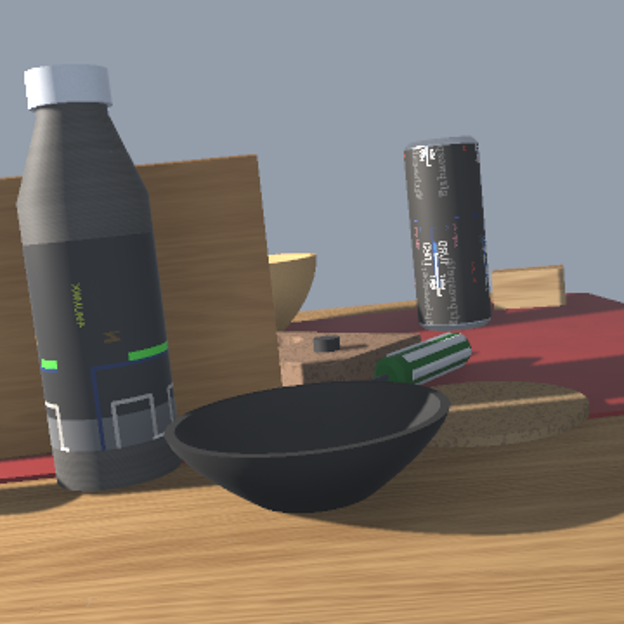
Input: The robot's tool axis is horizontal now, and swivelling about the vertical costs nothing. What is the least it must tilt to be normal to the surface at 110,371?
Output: 0 deg.
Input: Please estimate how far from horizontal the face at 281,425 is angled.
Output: 45 deg.
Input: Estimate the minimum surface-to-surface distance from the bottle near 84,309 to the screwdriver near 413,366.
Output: 5.7 centimeters.
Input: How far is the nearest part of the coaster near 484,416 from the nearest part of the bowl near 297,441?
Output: 1.5 centimeters.
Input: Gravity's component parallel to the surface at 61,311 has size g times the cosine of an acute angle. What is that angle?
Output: 0 deg.
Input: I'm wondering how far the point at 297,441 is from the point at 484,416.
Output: 7.8 centimeters.
